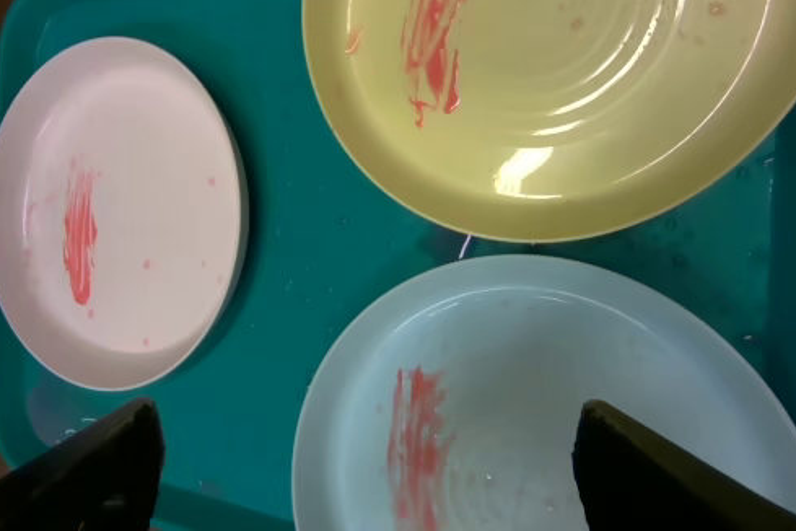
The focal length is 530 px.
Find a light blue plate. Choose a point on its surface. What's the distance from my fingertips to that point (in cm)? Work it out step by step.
Where the fingertips would meet: at (365, 429), depth ≈ 9.5 cm
Light blue plate: at (551, 417), depth ≈ 20.7 cm
Forward = object depth - fingertip depth = 20.7 - 9.5 = 11.2 cm
Right of the fingertips ≈ 7.3 cm
Down from the fingertips ≈ 3.7 cm
Distance = √(forward² + right² + down²) = √(11.2² + 7.3² + 3.7²) = 13.9 cm
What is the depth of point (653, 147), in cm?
19.1
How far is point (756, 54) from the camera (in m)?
0.174
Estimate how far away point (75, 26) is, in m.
0.312
